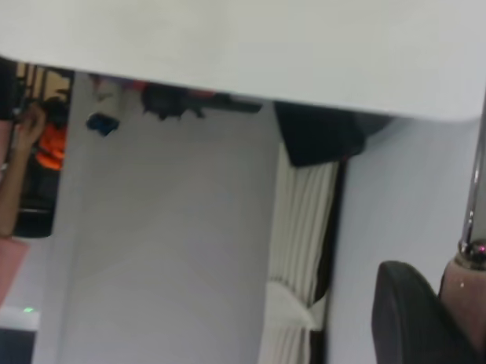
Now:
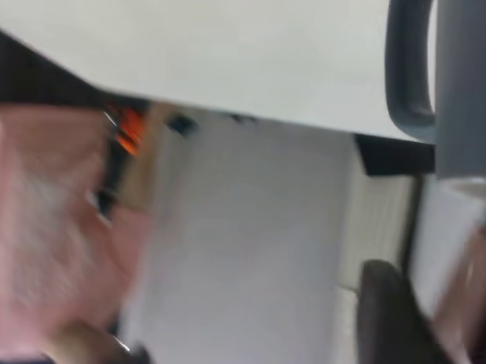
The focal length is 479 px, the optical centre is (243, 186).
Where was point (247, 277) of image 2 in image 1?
[178, 278]
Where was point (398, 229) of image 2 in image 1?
[325, 215]
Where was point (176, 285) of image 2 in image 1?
[102, 292]
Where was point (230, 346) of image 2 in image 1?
[163, 352]
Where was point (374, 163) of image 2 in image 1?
[299, 151]
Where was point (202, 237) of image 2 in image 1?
[128, 240]
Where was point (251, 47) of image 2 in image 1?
out of view
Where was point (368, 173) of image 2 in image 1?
[294, 164]
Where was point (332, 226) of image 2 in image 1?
[262, 220]
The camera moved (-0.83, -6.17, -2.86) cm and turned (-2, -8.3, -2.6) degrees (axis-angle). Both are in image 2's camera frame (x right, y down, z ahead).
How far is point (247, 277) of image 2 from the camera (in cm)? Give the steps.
Same point in image 1: (178, 278)
Lens distortion: small
Without the rotation = (178, 278) rotated by (2, 8.3, 2.6) degrees = (244, 259)
Parallax in y = 259 − 277 = -18 px
Pixels from centre = 259 − 186 = 73 px
Depth = (focal length × move down − pixels from centre × move ahead) / parallax = (479 × (-6.17) − 73 × (-2.86)) / (-18) = (-2955.43 − (-208.78)) / (-18) = -2746.65 / (-18) = 152.6 cm
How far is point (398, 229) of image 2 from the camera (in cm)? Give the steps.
Same point in image 1: (325, 215)
Lens distortion: small
Without the rotation = (325, 215) rotated by (2, 8.3, 2.6) degrees = (397, 204)
Parallax in y = 204 − 229 = -25 px
Pixels from centre = 204 − 186 = 18 px
Depth = (focal length × move down − pixels from centre × move ahead) / parallax = (479 × (-6.17) − 18 × (-2.86)) / (-25) = (-2955.43 − (-51.48)) / (-25) = -2903.95 / (-25) = 116.2 cm
